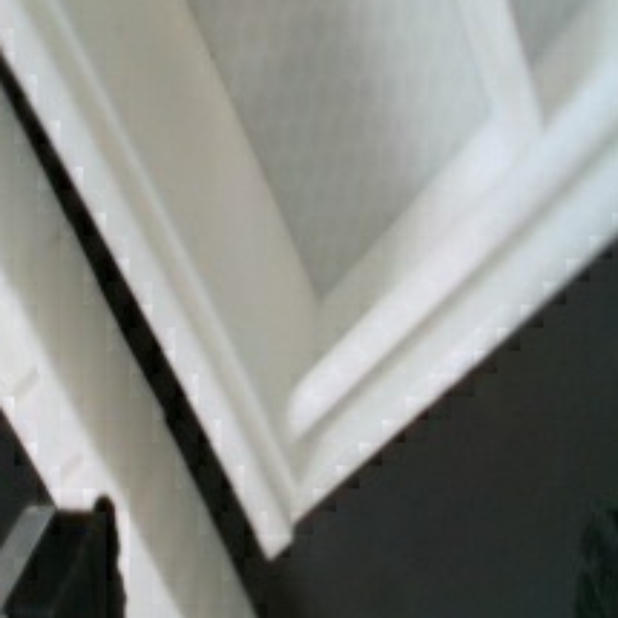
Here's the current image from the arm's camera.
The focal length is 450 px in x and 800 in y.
how far the spot at x=1, y=478 from the spot at x=392, y=240
[1] 16.4cm [2] 23.3cm
Answer:
1
The spot at x=421, y=61 and the spot at x=271, y=587: which is further from the camera?
[1] the spot at x=271, y=587 [2] the spot at x=421, y=61
Answer:
1
Which one's further back, the spot at x=400, y=372 or the spot at x=354, y=263?
[1] the spot at x=354, y=263 [2] the spot at x=400, y=372
Answer:
1
Checking: how far is the spot at x=1, y=478 from my camera right now?
[1] 5.1cm [2] 2.7cm [3] 18.5cm [4] 9.7cm
Answer:
3
The spot at x=271, y=587 is how far from the spot at x=320, y=84?
[1] 11.7cm [2] 8.2cm [3] 16.5cm
Answer:
1
Report the depth value at the spot at x=320, y=84.
[1] 13.4cm [2] 29.2cm [3] 6.2cm
Answer:
1
What is the depth value of the spot at x=392, y=240?
[1] 13.9cm [2] 6.6cm
Answer:
1
